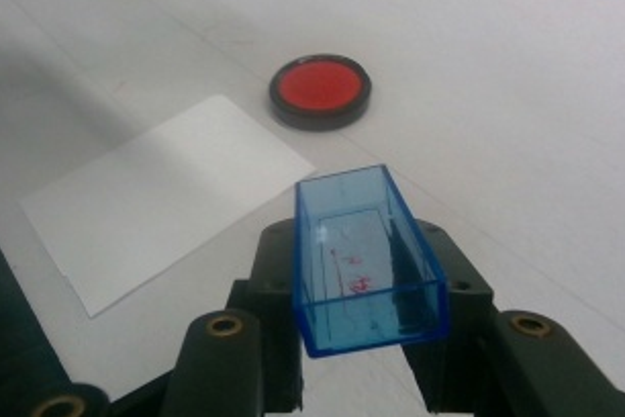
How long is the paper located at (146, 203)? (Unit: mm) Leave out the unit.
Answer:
146
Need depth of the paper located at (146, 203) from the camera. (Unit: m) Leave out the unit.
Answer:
0.259
